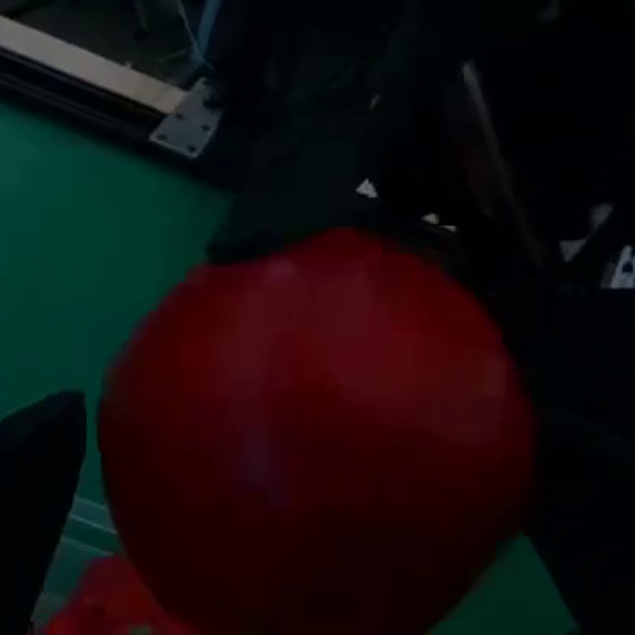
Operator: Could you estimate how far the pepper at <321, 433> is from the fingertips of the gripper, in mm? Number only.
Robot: 31
